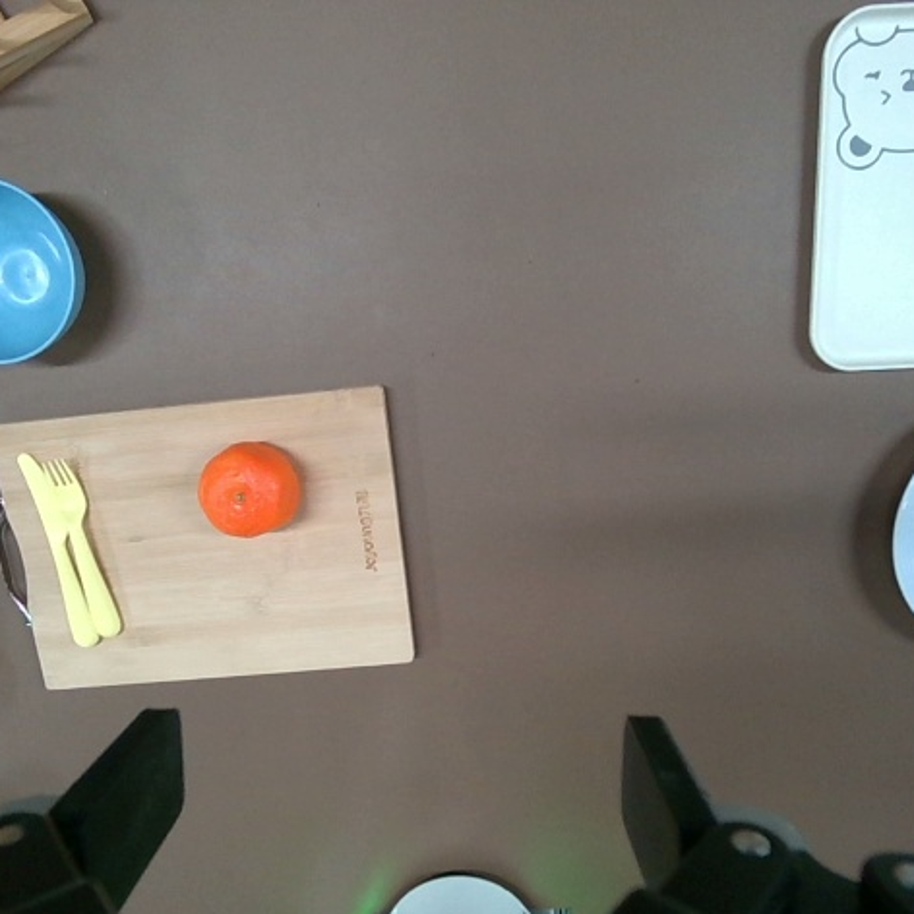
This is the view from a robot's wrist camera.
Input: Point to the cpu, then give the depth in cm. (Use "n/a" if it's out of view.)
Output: n/a
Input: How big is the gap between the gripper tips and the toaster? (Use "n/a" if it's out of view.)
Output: n/a
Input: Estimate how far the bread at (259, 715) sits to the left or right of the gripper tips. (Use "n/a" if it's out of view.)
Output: n/a
